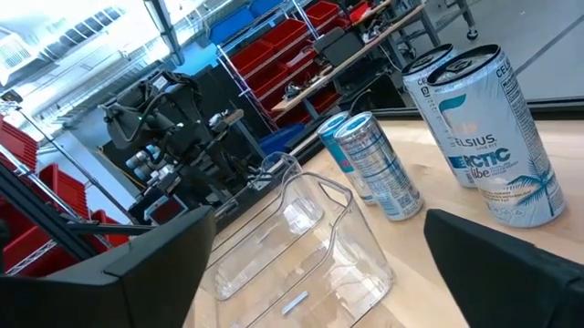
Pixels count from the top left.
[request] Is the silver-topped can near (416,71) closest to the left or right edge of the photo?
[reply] right
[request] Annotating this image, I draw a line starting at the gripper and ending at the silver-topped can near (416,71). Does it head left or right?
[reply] right
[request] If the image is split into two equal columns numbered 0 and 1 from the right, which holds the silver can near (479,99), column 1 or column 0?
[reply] column 0
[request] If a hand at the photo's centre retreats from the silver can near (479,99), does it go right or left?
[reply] left
